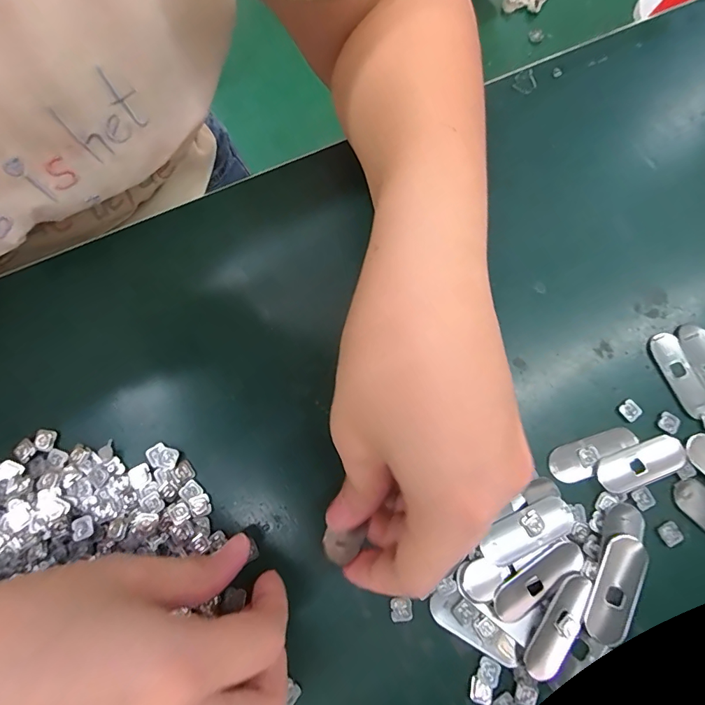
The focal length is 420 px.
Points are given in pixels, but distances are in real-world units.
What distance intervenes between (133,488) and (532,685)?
213mm

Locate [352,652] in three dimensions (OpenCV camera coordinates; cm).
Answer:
(0.0, 14.3, 20.1)

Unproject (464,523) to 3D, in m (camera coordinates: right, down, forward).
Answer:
(0.033, 0.050, 0.125)

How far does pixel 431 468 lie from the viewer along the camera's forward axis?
4.92 inches

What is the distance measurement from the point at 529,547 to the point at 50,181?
0.30 metres

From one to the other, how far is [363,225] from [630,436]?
19.5cm

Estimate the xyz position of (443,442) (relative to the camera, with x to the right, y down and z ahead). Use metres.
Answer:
(0.027, 0.027, 0.124)

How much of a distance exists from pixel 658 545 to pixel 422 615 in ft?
0.41

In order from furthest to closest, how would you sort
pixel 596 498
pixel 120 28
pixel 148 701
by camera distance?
pixel 596 498, pixel 120 28, pixel 148 701

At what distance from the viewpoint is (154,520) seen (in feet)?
0.69

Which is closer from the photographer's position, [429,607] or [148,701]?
[148,701]

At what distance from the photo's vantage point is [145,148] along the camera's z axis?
231 millimetres

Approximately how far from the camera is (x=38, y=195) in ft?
0.71

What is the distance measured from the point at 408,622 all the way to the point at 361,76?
26.8cm

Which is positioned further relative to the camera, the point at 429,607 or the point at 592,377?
the point at 592,377

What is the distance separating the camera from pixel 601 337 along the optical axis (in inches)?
9.53

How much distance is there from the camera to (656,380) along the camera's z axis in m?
0.24

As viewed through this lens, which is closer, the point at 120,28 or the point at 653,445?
the point at 120,28

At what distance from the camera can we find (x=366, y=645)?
7.95 inches

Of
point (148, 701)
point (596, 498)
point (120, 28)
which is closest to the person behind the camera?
point (148, 701)

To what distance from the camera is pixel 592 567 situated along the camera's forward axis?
8.19 inches

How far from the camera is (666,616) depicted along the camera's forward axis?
0.678ft

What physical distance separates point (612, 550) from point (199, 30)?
329mm
